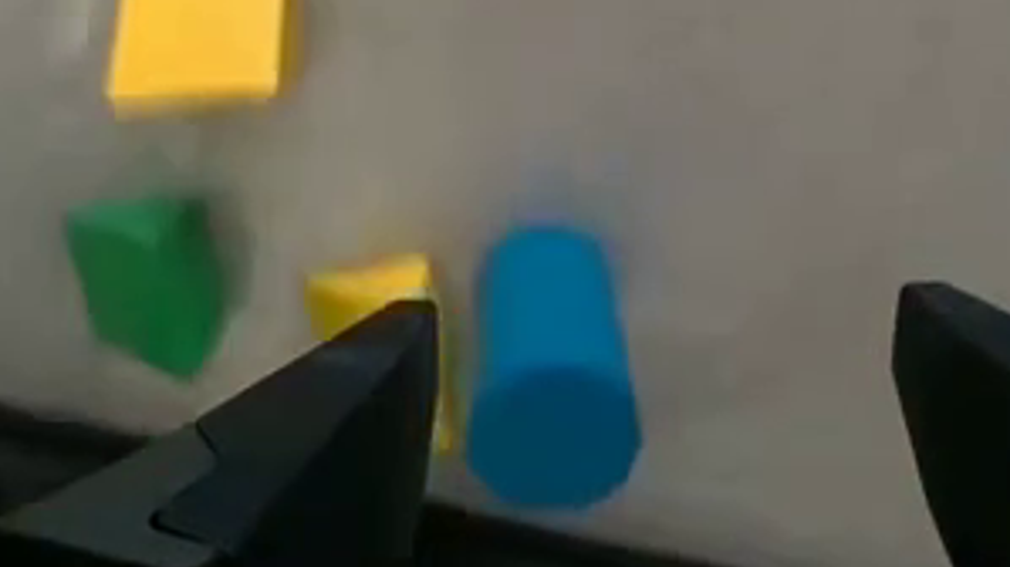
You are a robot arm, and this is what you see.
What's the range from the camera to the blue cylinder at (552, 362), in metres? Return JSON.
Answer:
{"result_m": 0.180}
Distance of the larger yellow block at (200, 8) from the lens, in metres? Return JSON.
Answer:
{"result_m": 0.199}
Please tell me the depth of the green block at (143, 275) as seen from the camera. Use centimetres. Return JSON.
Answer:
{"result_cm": 21.7}
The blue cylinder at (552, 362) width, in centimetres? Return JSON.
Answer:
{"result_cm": 2.6}
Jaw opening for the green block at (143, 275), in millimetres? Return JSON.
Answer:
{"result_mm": 29}
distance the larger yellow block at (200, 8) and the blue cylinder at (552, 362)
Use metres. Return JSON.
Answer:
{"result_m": 0.090}
